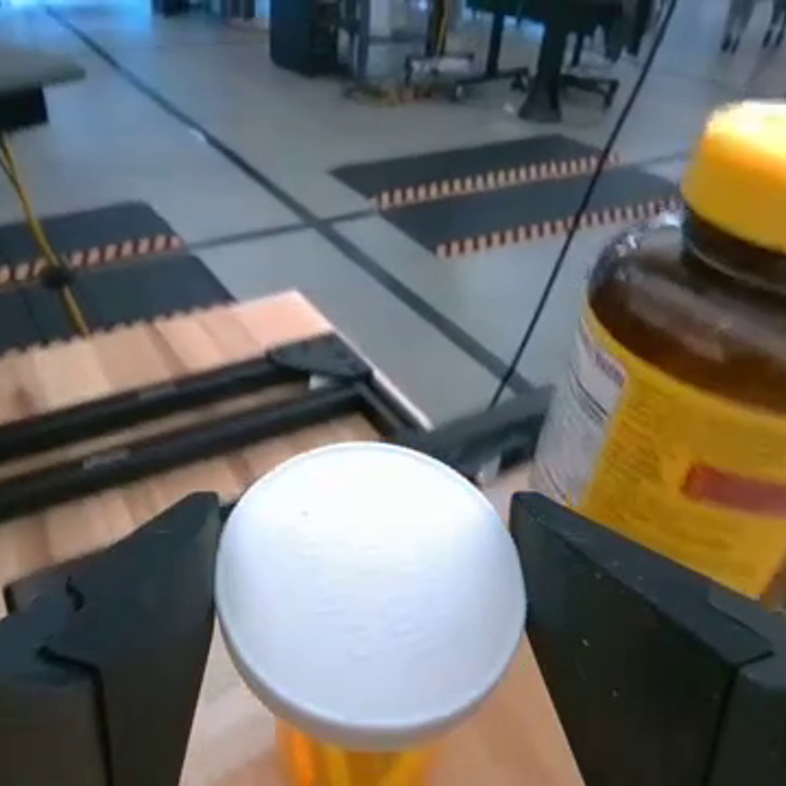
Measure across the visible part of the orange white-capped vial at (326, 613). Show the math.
Actual size ≈ 4.3 cm
Opposite edges: (217, 613), (525, 613)
Size in pixels = 525 - 217 = 308 px
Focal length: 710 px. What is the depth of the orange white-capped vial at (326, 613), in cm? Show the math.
Distance from the camera = focal length × actual size / size in pixels = 710 × 4.3 / 308 = 9.9 cm
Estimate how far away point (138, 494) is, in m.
0.451
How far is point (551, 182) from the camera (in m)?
3.369
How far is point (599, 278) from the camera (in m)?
0.163
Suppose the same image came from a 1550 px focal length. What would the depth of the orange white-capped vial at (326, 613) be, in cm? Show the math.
Distance from the camera = focal length × actual size / size in pixels = 1550 × 4.3 / 308 = 21.6 cm
